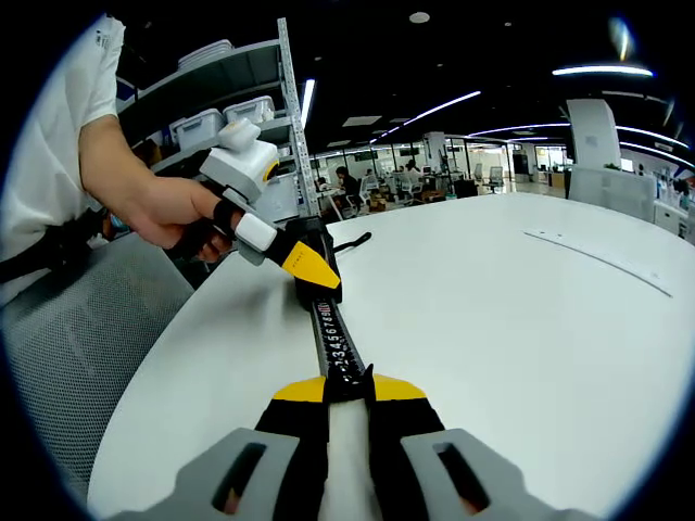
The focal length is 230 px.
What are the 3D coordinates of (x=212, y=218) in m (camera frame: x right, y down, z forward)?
(-0.132, -0.047, 0.185)

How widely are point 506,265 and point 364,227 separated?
0.354 metres

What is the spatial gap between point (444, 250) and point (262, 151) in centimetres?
26.3

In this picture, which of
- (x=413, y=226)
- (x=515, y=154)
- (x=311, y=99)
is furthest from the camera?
(x=515, y=154)

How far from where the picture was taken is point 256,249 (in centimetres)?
18.7

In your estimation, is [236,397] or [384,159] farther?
[384,159]

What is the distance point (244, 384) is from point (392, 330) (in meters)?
0.118

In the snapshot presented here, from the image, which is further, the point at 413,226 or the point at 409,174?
the point at 409,174

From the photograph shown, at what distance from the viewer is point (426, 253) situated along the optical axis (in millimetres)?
306

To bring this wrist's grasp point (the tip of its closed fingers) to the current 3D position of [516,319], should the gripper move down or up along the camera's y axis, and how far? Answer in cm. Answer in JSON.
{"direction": "up", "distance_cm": 2.2}

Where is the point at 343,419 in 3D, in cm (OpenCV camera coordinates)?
(-0.4, 8.0, 10.3)

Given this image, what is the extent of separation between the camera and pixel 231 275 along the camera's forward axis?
1.286 feet

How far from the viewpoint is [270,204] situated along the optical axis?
119.4 cm

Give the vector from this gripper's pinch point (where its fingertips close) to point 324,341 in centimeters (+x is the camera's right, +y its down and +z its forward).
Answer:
(-2.2, -1.4, 2.0)

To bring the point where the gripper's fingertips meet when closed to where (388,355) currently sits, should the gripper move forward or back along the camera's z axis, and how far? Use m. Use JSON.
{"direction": "forward", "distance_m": 0.020}

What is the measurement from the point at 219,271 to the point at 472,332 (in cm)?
47.5

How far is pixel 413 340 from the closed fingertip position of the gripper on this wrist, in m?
0.050

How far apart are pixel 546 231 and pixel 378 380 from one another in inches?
15.89

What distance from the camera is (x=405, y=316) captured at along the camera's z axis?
18.3 cm

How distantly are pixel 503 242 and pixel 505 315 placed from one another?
0.188 meters

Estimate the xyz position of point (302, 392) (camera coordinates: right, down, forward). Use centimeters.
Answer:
(-2.1, 5.3, 8.7)

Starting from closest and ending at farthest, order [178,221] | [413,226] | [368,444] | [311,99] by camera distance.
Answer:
1. [368,444]
2. [178,221]
3. [413,226]
4. [311,99]

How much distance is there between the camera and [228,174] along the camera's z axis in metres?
0.187

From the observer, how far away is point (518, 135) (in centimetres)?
427.5

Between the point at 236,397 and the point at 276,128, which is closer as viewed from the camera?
the point at 236,397

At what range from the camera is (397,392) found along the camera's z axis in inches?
3.40

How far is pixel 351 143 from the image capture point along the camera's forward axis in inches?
205.72
